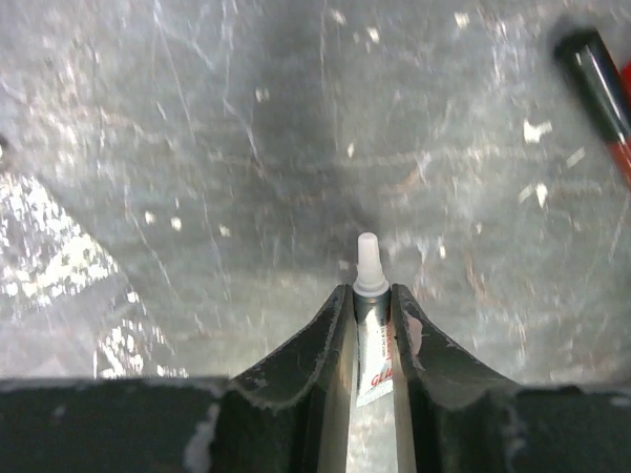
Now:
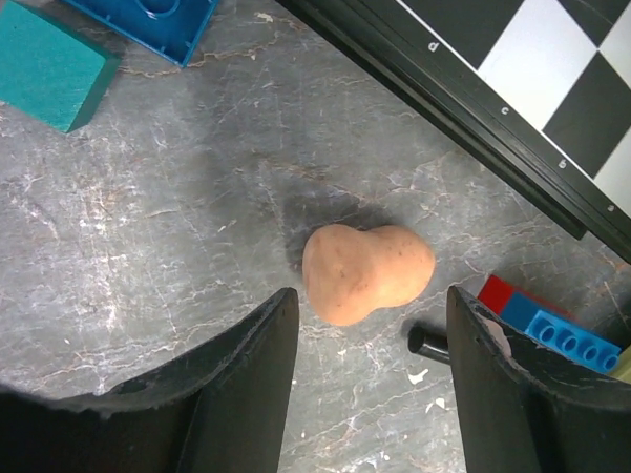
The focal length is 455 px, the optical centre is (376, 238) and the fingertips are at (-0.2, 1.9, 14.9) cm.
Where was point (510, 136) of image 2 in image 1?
out of view
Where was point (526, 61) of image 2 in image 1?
out of view
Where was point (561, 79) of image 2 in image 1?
out of view
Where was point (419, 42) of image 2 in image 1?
out of view
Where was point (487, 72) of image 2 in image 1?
out of view
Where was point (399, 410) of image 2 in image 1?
[489, 177]
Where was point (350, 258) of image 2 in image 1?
out of view
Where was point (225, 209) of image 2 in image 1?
out of view
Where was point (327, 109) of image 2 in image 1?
out of view
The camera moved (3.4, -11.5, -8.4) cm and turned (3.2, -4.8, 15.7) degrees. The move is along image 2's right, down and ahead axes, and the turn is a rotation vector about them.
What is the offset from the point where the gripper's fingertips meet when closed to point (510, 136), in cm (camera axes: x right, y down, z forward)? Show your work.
In image 1: out of view, so can't triangulate
Depth ~ 16.3 cm
Right of the camera = (x - centre x) * depth / focal length = (510 - 376) * 16.3 / 455 = 4.8 cm
Down from the camera = (y - centre y) * depth / focal length = (136 - 238) * 16.3 / 455 = -3.7 cm
Offset = (right, down, depth) - fingertips = (4.8, -3.7, 16.3) - (-0.2, 1.9, 14.9) = (5.0, -5.6, 1.4) cm
If I closed now, would that point be between the fingertips? no
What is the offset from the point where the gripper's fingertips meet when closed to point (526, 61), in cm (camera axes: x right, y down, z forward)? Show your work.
In image 1: out of view, so can't triangulate
Depth ~ 15.5 cm
Right of the camera = (x - centre x) * depth / focal length = (526 - 376) * 15.5 / 455 = 5.1 cm
Down from the camera = (y - centre y) * depth / focal length = (61 - 238) * 15.5 / 455 = -6.0 cm
Offset = (right, down, depth) - fingertips = (5.1, -6.0, 15.5) - (-0.2, 1.9, 14.9) = (5.3, -7.9, 0.6) cm
If I closed now, would that point be between the fingertips? no
